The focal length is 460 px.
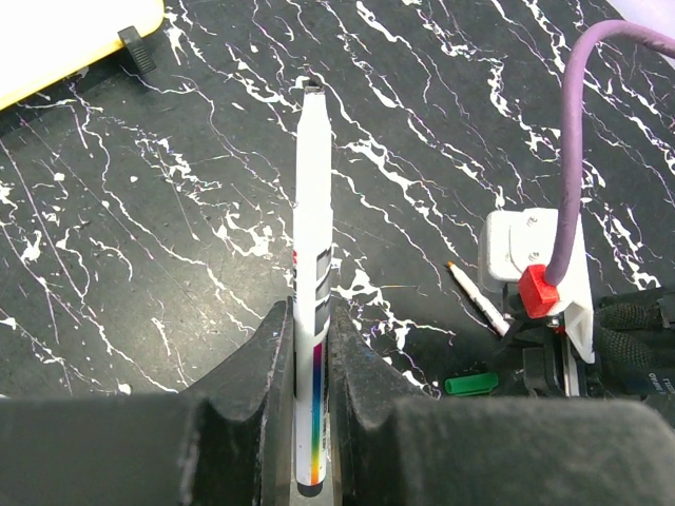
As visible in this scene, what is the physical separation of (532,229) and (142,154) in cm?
26.6

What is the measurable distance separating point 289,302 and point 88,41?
0.910 ft

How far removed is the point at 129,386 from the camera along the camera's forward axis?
28.5cm

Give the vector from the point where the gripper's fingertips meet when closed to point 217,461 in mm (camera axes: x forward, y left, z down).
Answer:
(-104, 3, 1)

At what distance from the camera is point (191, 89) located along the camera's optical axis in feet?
1.165

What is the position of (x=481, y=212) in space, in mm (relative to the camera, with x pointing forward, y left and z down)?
(411, -127, -36)

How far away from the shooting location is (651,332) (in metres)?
0.238

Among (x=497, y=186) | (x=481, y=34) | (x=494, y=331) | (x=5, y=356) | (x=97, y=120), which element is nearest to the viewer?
(x=5, y=356)

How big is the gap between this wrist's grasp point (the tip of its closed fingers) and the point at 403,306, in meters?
0.223

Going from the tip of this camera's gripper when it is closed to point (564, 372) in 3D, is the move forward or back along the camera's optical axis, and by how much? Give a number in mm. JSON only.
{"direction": "forward", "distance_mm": 93}

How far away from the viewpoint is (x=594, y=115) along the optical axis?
0.493 m

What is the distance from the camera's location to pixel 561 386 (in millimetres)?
240

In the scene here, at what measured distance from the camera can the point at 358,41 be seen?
420mm

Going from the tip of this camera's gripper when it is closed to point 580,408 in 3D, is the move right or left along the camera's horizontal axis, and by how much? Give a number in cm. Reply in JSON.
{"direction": "right", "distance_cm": 2.7}

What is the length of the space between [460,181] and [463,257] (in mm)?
71

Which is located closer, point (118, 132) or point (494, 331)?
point (118, 132)

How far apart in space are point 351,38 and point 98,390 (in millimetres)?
356

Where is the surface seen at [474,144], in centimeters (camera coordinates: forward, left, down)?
(43.0, -12.6, -10.0)

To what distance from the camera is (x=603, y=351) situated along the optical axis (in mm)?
245

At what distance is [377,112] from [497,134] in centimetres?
12.4

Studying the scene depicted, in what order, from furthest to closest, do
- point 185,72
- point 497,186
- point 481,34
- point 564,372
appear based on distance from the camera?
point 481,34, point 497,186, point 185,72, point 564,372

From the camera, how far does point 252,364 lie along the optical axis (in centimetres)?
9.1

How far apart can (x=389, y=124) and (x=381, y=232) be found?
0.102m

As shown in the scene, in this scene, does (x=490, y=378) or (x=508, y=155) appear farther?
(x=508, y=155)

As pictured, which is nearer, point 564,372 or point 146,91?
point 564,372

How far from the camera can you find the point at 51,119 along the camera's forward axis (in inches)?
12.39

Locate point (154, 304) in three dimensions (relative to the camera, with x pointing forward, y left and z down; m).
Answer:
(0.303, 0.124, 0.035)
